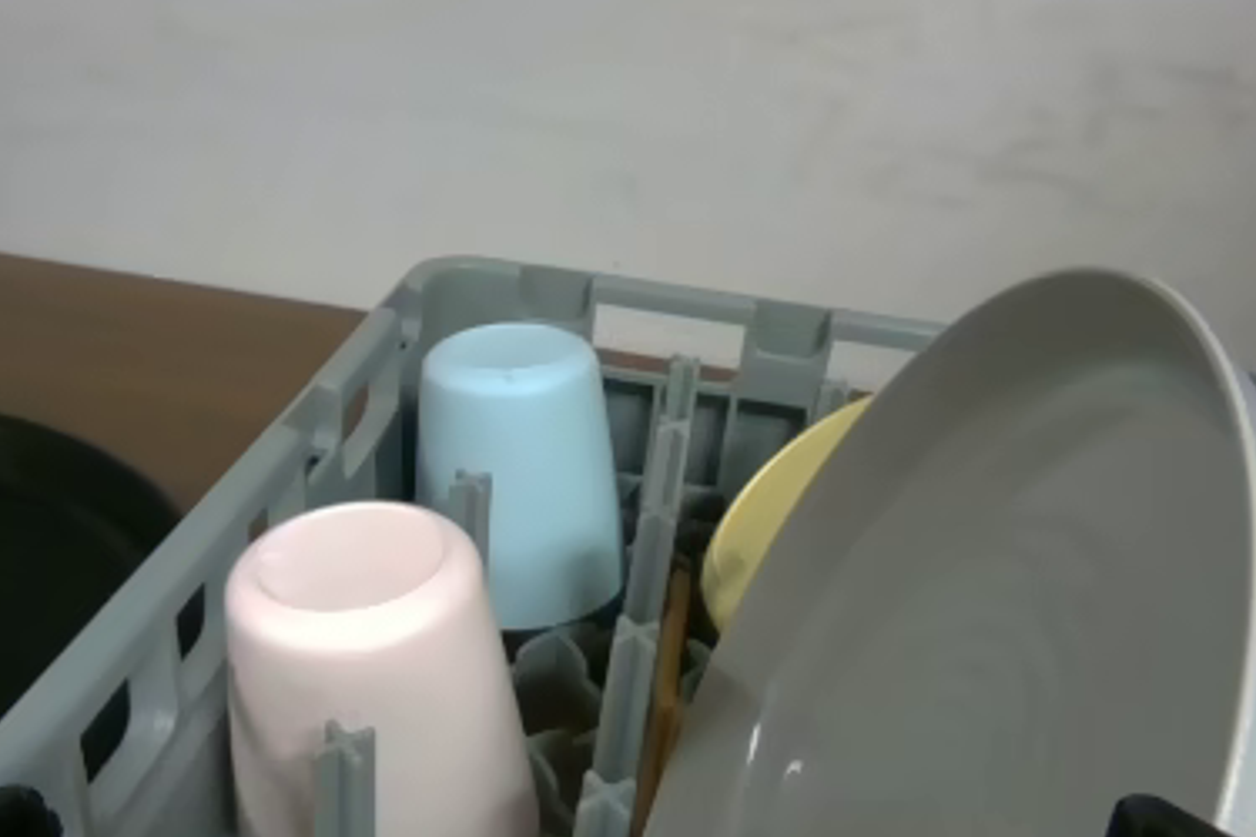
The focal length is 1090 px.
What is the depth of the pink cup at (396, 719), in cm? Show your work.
True size ≈ 6.4 cm
Opposite edges: (234, 735), (514, 709)
Size in pixels = √((514 - 234)² + (735 - 709)²) = 281 px
Depth = focal length · true size / size in pixels = 1090 · 6.4 / 281 = 24.8 cm
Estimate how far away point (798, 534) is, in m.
0.28
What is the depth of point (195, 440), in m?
0.50
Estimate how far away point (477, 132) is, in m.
0.59
